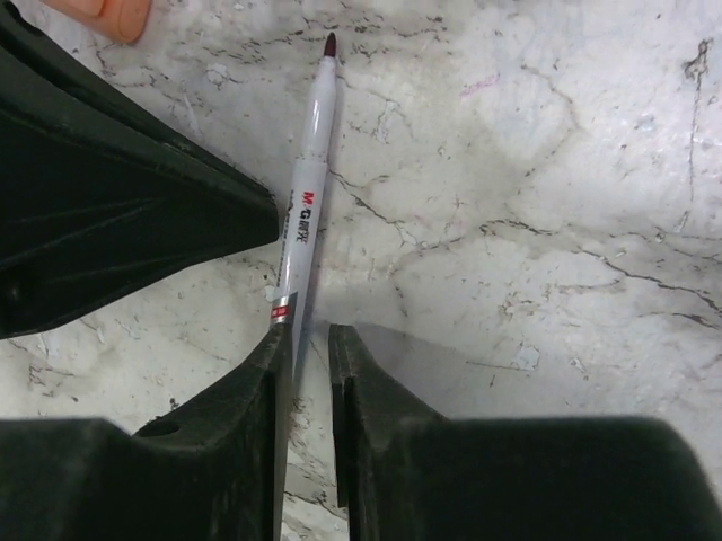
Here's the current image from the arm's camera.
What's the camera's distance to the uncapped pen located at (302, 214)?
15 cm
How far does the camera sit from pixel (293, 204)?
15 cm
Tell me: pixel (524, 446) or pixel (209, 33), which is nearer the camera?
Pixel (524, 446)
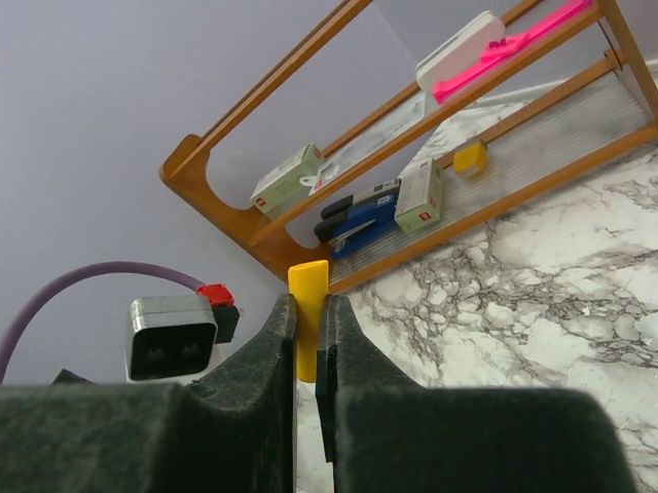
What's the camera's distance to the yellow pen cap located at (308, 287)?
14 cm
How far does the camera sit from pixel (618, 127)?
49 cm
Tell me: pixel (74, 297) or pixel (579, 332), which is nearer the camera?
Pixel (579, 332)
